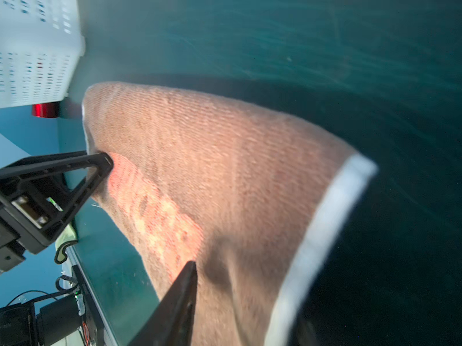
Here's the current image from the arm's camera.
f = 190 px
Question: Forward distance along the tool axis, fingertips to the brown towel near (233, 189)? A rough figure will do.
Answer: Roughly 1 cm

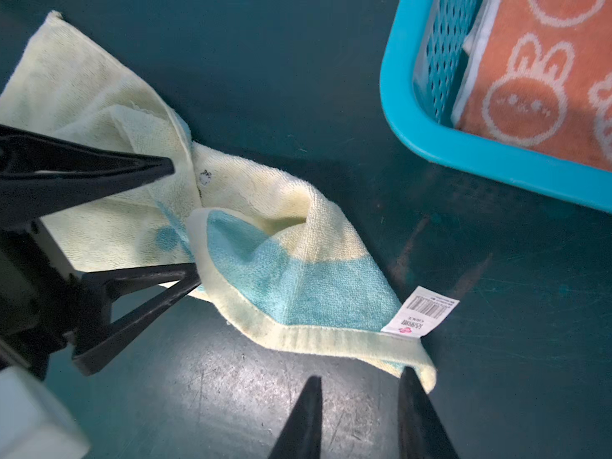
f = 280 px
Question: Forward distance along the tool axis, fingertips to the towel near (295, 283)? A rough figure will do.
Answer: Roughly 8 cm

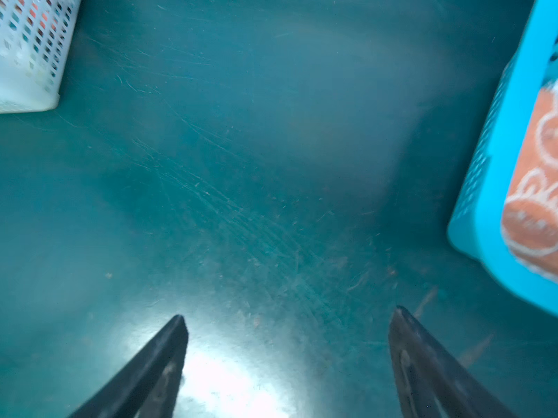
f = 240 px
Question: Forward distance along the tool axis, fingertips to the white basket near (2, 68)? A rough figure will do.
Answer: Roughly 20 cm

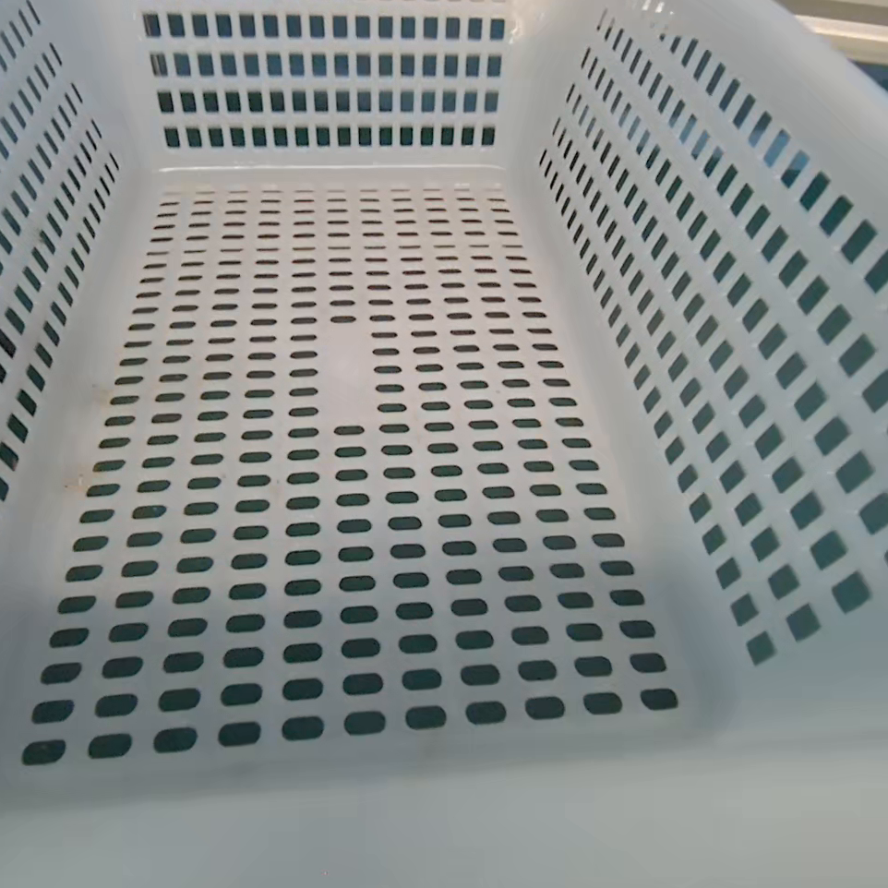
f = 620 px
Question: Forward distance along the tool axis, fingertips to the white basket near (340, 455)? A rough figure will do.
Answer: Roughly 13 cm

